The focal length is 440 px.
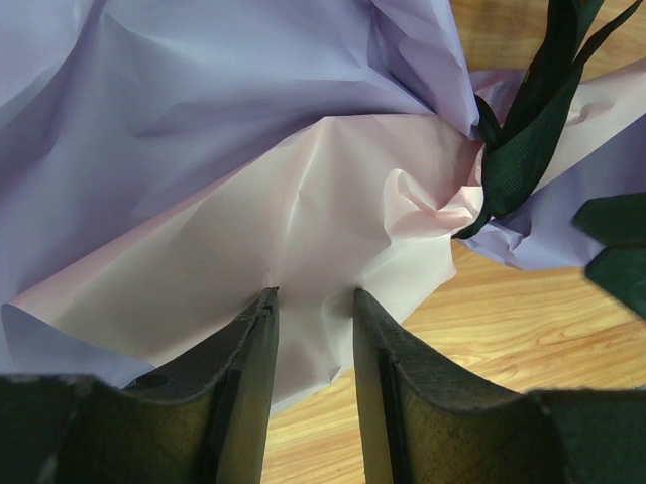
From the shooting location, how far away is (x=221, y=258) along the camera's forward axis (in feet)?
0.447

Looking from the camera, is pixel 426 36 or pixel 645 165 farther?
pixel 645 165

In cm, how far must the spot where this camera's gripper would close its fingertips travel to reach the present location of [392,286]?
2.8

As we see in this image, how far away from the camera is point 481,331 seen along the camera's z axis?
268 mm

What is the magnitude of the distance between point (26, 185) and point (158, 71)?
4.9 cm

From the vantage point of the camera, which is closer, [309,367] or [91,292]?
[91,292]

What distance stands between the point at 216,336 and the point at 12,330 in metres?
0.075

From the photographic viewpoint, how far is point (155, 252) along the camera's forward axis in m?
0.128

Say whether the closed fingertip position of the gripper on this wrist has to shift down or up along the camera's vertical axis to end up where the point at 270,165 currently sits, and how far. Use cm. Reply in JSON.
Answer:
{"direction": "up", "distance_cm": 4.3}

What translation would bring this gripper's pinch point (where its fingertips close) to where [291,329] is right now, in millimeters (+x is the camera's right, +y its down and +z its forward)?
(-8, 12, 4)

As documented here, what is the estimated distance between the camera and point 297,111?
142 millimetres

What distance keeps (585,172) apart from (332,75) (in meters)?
0.117

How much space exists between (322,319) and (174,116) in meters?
0.081

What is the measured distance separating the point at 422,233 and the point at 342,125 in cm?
4.4

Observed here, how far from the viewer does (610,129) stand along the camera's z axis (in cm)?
15.8

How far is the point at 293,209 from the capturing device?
14.1cm

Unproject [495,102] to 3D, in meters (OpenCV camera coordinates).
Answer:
(0.066, -0.054, 0.168)

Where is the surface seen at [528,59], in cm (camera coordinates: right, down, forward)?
(10.7, -9.5, 22.9)

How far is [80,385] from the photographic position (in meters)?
0.033

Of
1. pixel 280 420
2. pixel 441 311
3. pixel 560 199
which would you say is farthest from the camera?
pixel 441 311

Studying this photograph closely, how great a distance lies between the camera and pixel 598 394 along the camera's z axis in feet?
0.112

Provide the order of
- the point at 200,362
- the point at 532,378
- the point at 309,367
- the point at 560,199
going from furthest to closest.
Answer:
the point at 532,378 > the point at 560,199 > the point at 309,367 > the point at 200,362

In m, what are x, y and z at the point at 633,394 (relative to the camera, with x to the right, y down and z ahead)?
(0.025, 0.012, 0.034)

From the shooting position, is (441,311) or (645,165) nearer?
(645,165)

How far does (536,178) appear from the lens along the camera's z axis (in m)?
0.161

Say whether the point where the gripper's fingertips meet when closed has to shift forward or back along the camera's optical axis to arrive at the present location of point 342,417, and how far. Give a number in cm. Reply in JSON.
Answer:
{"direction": "forward", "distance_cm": 8.9}

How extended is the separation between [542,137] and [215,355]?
0.435 feet
